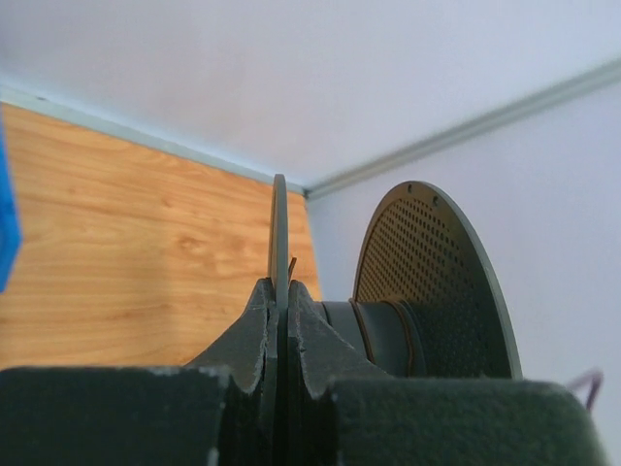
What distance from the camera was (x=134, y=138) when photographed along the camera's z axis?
63.2 centimetres

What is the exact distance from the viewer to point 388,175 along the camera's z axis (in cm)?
94.6

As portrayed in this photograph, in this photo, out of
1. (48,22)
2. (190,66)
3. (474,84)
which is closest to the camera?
(48,22)

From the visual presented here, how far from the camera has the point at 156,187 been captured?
2.098 feet

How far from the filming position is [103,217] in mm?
551

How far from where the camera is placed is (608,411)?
69.4 cm

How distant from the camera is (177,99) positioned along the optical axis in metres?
0.597

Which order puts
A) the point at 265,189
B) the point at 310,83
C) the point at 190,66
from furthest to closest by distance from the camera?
1. the point at 265,189
2. the point at 310,83
3. the point at 190,66

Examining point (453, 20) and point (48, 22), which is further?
point (453, 20)

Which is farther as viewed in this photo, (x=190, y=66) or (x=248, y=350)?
(x=190, y=66)

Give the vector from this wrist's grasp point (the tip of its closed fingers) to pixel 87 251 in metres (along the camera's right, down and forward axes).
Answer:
(-0.275, 0.005, 0.370)

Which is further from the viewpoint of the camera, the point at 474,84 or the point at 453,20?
the point at 474,84

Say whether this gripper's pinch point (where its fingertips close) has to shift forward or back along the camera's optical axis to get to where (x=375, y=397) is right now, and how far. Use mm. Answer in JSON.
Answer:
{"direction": "back", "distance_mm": 116}

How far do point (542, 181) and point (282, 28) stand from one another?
1.809 feet

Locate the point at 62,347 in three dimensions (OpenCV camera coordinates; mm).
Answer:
(-285, 131, 462)

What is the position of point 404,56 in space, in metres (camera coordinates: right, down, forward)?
(0.133, -0.253, 0.611)

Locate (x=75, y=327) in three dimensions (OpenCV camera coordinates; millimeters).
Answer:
(-280, 113, 480)

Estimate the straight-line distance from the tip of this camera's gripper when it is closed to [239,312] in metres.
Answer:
0.588

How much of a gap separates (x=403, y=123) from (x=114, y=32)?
1.739 feet

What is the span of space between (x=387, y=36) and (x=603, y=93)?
44.0cm

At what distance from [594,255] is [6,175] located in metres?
0.840

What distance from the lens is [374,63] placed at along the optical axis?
24.00 inches

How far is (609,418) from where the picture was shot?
2.273ft

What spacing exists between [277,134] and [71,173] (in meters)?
0.352

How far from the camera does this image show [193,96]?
601 millimetres

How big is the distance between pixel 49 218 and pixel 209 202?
0.277m

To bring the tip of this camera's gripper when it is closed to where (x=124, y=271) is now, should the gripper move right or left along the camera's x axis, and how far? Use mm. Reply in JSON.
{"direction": "left", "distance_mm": 243}
